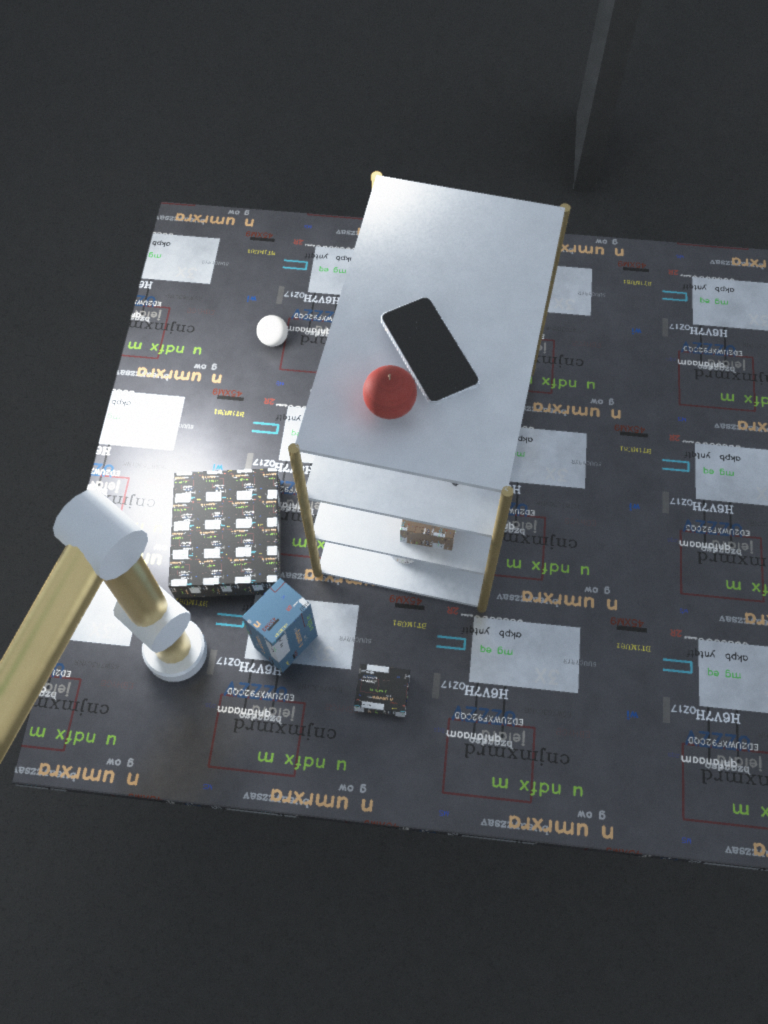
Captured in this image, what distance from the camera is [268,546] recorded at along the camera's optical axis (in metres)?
1.706

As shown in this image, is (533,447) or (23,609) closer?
(533,447)

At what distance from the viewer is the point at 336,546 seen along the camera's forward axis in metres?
1.755

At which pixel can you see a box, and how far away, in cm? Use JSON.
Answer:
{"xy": [382, 690], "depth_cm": 162.8}

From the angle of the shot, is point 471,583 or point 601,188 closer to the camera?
point 471,583

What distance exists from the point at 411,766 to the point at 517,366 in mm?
644

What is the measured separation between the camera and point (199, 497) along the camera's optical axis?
1.746 meters

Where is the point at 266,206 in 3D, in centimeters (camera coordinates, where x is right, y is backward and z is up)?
(-34.8, -306.1, 90.4)

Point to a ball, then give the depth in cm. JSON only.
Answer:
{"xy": [272, 330], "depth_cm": 188.9}

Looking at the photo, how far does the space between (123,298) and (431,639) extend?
1689 mm

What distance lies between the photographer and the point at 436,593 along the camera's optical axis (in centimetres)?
171.8

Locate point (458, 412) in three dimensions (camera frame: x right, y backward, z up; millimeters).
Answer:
(98, -1361, 131)

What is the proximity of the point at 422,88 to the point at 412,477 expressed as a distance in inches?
86.05

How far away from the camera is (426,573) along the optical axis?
1.733m

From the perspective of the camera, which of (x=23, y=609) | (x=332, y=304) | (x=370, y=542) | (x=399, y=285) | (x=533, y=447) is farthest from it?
(x=23, y=609)

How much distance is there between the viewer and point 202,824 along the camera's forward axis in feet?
7.608

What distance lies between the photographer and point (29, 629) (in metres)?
1.220

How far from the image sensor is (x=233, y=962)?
219.9cm

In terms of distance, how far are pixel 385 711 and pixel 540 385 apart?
0.672 metres
